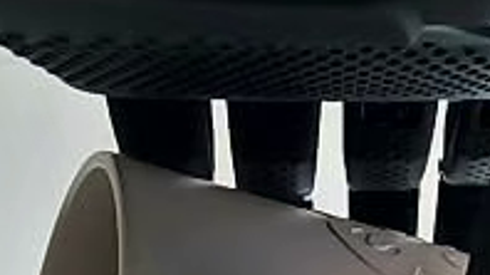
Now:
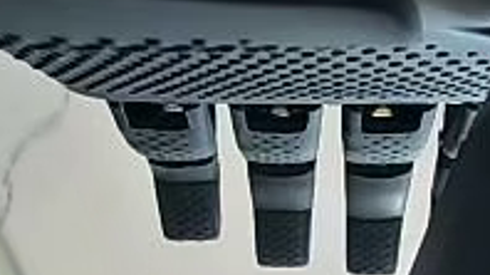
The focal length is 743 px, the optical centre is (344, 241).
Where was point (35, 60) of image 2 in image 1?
on the gripper
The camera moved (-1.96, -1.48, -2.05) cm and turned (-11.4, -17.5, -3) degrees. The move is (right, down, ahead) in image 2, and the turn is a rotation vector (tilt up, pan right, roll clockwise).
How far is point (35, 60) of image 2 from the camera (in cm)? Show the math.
In image 1: it moves with the camera, so can't triangulate
Depth ~ 9.2 cm
